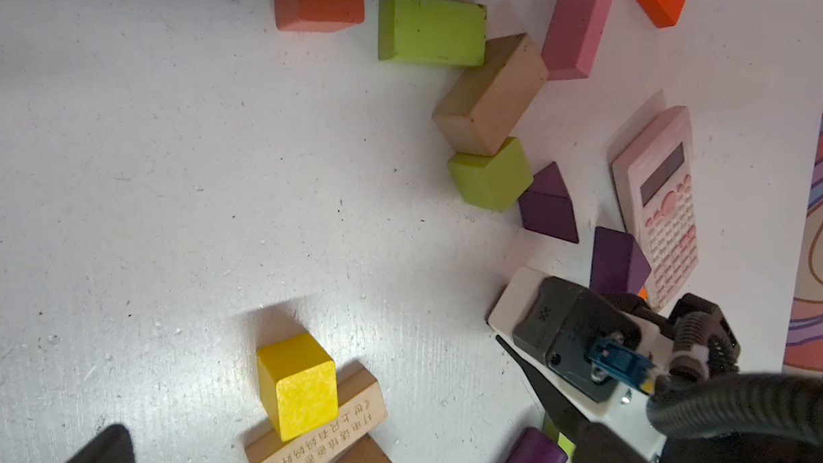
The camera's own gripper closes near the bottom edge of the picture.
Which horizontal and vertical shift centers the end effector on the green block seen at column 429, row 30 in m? Translate 0.038 meters to the right and 0.054 meters up.
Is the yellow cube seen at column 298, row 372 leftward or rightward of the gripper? Confirmed: left.
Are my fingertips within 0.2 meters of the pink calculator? no
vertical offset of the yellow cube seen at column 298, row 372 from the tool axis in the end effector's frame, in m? For the arm to point straight at the yellow cube seen at column 298, row 372, its up/down shift in the gripper frame is 0.070 meters down.
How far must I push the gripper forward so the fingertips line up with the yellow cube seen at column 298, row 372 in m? Approx. 0.086 meters.
